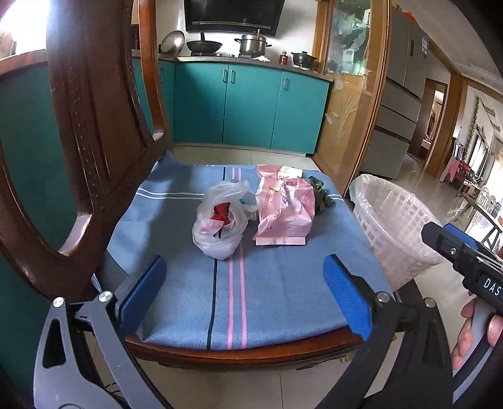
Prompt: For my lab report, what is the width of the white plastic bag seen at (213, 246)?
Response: 2.6 inches

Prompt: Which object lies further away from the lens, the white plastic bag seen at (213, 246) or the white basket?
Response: The white basket

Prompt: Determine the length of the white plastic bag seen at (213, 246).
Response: 4.0 inches

